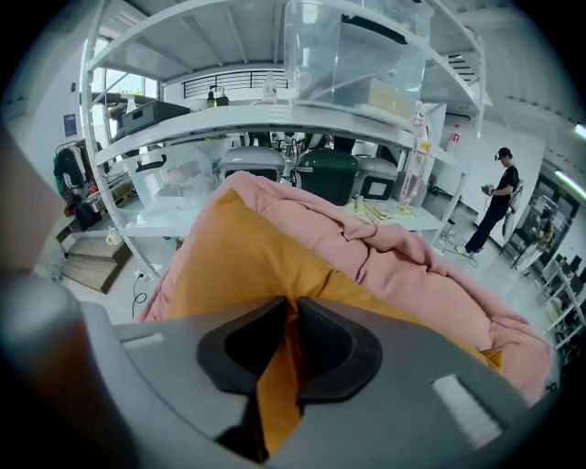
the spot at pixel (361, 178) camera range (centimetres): 70.7
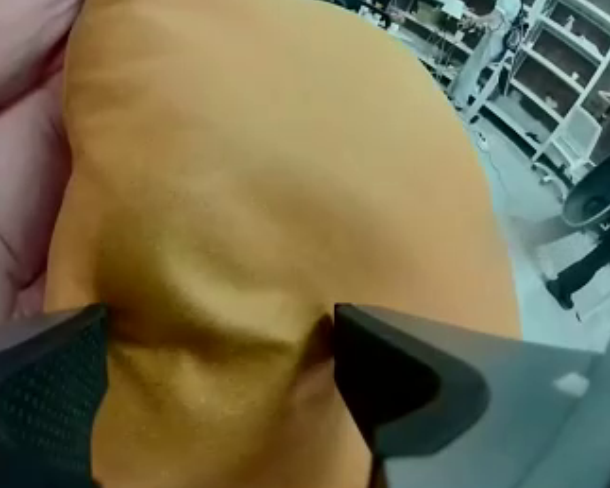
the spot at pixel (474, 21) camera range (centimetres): 293.3
